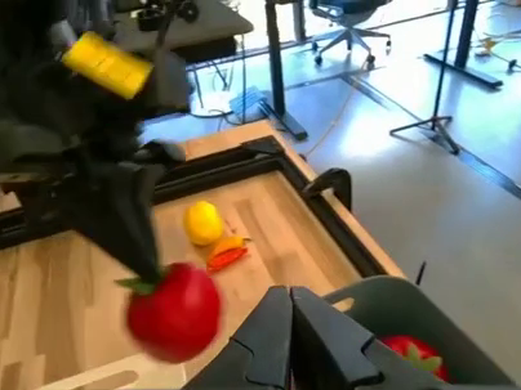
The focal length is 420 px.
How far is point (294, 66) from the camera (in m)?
3.579
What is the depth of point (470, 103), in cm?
273.0
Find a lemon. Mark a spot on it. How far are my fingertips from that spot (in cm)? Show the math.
Where the fingertips would meet: pixel (295, 303), depth: about 10.9 cm
Lemon: pixel (203, 220), depth: about 54.2 cm
Forward = object depth - fingertip depth = 54.2 - 10.9 = 43.3 cm
Right of the fingertips: about -7.7 cm
Down from the fingertips: about -3.4 cm
Distance = sqrt(forward^2 + right^2 + down^2) = sqrt(43.3^2 + (-7.7)^2 + (-3.4)^2) = 44.1 cm
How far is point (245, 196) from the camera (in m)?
0.640
